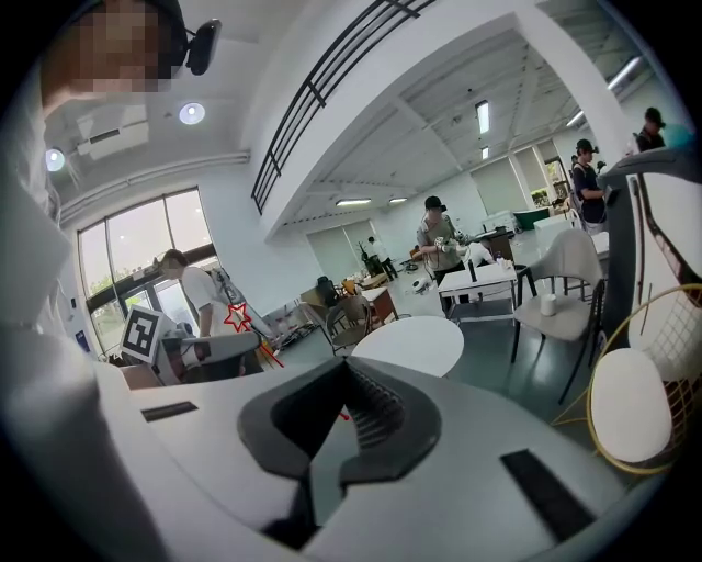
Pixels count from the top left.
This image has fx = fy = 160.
<question>I'm wondering how far pixel (394, 339) is from pixel (484, 336). (Unit: feet) Reply in plain English.</question>
<answer>From pixel (484, 336) to pixel (394, 339) it is 4 ft.</answer>
<question>Estimate how far from the lens pixel (484, 336) is. (Unit: feet) Reply in plain English.</question>
<answer>Pixel (484, 336) sits 4 ft from the camera.</answer>
<question>Give me the depth of pixel (420, 267). (Unit: feet) Reply in plain English.</question>
<answer>Pixel (420, 267) has a depth from the camera of 18 ft.</answer>
<question>Is pixel (244, 180) more in the foreground than pixel (394, 339)?</question>
<answer>no</answer>
<question>farther from camera: pixel (328, 214) or pixel (230, 253)? Reply in plain English.</question>
<answer>Of the pair pixel (328, 214) and pixel (230, 253), the one farther out is pixel (328, 214).</answer>
<question>Let me know the depth of pixel (337, 147). (Unit: feet) Reply in plain English.</question>
<answer>From the viewpoint of this photo, pixel (337, 147) is 6 ft away.</answer>
